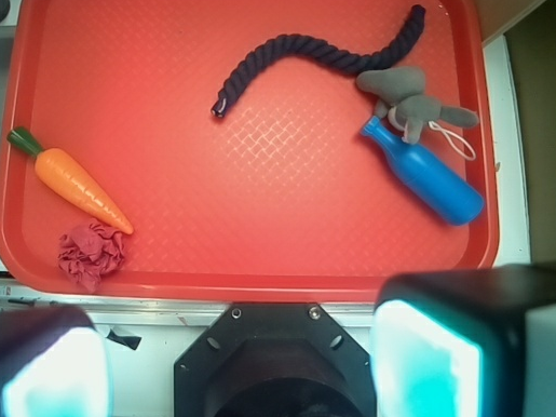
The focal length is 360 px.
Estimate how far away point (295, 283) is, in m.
0.277
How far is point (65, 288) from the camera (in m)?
0.273
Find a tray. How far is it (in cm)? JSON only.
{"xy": [241, 277], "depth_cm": 28.3}
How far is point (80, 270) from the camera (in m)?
0.265
